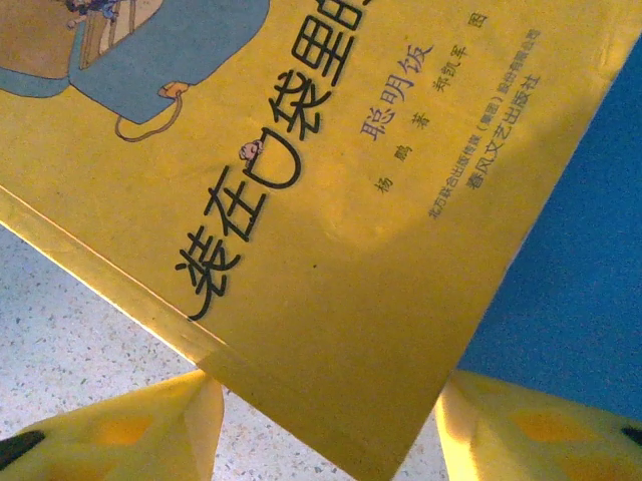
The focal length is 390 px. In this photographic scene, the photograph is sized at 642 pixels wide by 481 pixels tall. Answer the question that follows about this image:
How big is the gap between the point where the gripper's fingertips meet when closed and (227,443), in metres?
0.183

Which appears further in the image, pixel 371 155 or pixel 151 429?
pixel 371 155

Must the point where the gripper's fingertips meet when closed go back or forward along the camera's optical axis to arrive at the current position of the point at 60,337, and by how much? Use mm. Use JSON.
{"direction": "forward", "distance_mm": 182}

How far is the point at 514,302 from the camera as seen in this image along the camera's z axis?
4.10 inches

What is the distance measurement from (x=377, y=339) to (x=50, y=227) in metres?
0.085

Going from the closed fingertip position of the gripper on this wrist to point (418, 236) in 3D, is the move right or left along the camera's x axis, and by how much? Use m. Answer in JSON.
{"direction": "right", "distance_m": 0.019}

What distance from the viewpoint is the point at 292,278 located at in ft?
0.283

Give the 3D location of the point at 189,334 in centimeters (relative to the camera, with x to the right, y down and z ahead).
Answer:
(-3.0, 2.0, 8.8)

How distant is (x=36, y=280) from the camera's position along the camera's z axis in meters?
0.291

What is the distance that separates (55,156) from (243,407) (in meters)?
0.192

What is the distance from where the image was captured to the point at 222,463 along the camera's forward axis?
238mm

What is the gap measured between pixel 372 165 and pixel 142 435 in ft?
0.218

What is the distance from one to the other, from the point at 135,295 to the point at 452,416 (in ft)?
0.249

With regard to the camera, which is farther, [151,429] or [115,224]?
[115,224]

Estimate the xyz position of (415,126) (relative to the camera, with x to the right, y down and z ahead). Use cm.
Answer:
(2.0, -2.5, 8.4)

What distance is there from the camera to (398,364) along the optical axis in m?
0.081

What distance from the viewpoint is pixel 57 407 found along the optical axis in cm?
26.2

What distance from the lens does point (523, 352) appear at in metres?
0.101

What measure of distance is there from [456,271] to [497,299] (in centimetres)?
3.2

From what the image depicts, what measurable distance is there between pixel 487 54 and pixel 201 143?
6.7 cm

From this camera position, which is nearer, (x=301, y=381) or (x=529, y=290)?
(x=301, y=381)

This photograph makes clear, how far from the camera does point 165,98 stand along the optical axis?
9.8 cm

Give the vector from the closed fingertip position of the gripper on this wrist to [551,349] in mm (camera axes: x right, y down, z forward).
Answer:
(57, -8, 7)

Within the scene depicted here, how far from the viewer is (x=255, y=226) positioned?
8.9 centimetres

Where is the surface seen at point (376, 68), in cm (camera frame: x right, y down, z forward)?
(1.2, -3.9, 8.7)
